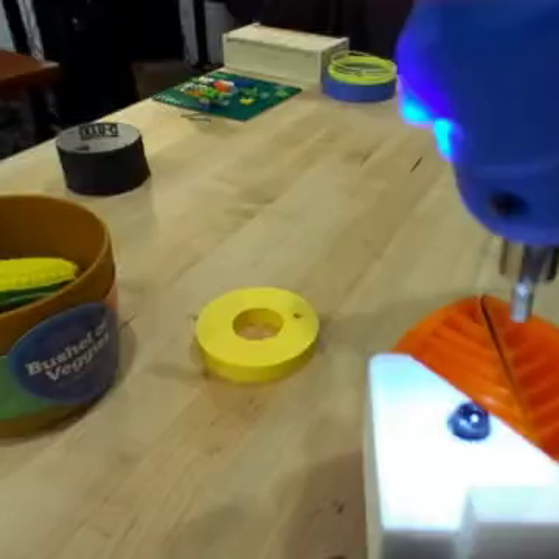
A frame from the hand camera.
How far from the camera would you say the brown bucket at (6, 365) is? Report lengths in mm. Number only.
297
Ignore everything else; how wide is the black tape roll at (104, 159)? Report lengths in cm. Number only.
8.3
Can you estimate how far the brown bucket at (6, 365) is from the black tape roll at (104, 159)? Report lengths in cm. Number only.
32.6
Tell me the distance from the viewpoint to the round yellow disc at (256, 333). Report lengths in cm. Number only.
42.3
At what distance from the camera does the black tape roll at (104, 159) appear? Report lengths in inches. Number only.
22.4
